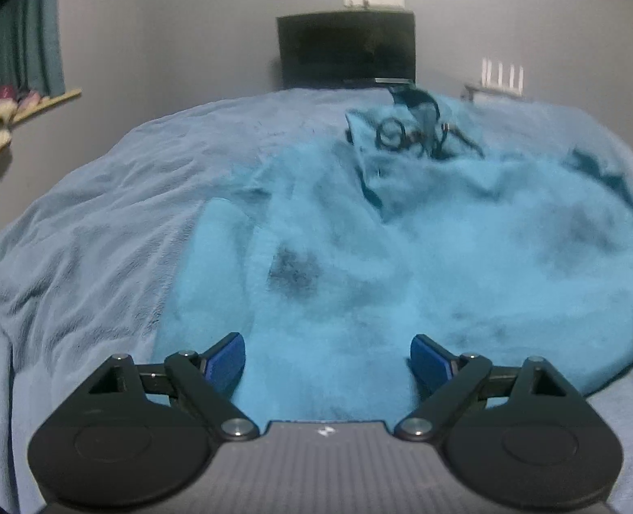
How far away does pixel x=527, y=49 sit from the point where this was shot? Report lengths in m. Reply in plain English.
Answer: Looking through the camera, pixel x=527, y=49 is about 1.165 metres away.
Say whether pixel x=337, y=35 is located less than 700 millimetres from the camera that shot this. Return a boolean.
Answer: false
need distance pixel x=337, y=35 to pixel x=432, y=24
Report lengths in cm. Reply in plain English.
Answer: In the real scene, pixel x=337, y=35 and pixel x=432, y=24 are separated by 57.2 centimetres, point to point.
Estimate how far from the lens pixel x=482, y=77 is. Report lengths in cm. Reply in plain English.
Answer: Relative to the camera, pixel x=482, y=77 sits at a depth of 136.1 centimetres.
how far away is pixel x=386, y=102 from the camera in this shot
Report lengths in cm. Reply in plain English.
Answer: Pixel x=386, y=102 has a depth from the camera of 73.0 centimetres.
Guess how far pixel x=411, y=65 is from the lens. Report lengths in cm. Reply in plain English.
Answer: From where the picture was taken, pixel x=411, y=65 is about 137.8 centimetres away.
